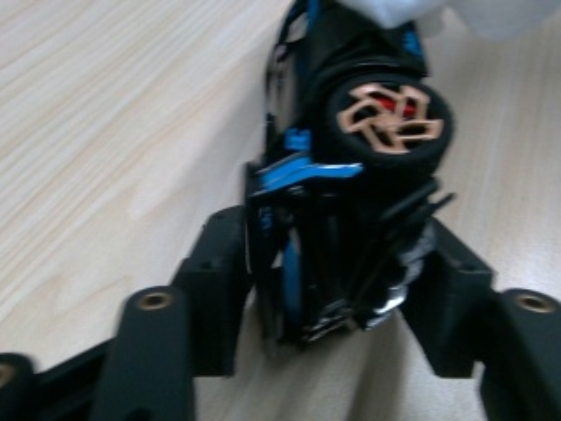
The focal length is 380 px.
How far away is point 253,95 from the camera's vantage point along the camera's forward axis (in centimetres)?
16.8

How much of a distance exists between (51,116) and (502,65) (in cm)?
20.4

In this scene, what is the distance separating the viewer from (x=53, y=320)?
11.5 cm

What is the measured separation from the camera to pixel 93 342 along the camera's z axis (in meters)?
0.11

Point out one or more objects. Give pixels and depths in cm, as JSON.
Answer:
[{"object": "small black-and-blue toy car", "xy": [335, 220], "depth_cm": 6.8}]

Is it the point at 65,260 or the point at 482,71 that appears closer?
the point at 65,260

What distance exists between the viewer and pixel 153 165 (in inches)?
5.82

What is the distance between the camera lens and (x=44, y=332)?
113 millimetres

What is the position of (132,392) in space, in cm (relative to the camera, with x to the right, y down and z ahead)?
(-1.8, 2.3, 4.7)

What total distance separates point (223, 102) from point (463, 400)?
0.457 ft

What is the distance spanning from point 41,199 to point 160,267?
58mm

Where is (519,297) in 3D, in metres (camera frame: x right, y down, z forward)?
(0.041, 0.015, 0.064)

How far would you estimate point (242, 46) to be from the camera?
191 mm

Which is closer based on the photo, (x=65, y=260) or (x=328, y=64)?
(x=328, y=64)

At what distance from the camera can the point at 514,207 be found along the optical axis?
128mm

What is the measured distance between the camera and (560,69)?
0.551ft

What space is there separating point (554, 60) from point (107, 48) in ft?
0.71

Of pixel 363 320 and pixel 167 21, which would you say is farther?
pixel 167 21
